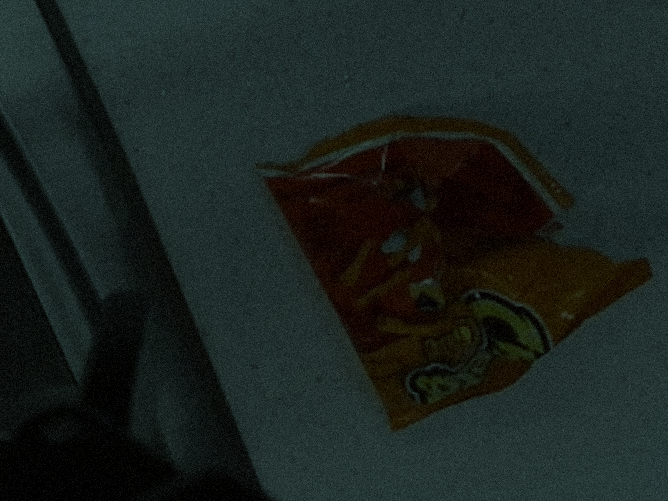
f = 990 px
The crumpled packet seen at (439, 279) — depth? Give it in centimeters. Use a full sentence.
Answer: Measured from the camera, the crumpled packet seen at (439, 279) is 34 centimeters away.
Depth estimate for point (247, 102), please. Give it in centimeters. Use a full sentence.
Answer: From where the picture was taken, point (247, 102) is about 35 centimeters away.
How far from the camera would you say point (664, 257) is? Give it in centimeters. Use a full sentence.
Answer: From the viewpoint of this photo, point (664, 257) is 41 centimeters away.
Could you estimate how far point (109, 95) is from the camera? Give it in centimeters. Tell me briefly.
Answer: The depth at point (109, 95) is 34 centimeters.
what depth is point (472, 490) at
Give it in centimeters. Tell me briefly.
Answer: The depth of point (472, 490) is 43 centimeters.
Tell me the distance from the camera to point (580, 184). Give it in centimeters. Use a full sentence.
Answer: The distance from the camera to point (580, 184) comes out to 39 centimeters.
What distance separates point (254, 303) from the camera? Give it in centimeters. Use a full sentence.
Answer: The estimated depth of point (254, 303) from the camera is 38 centimeters.
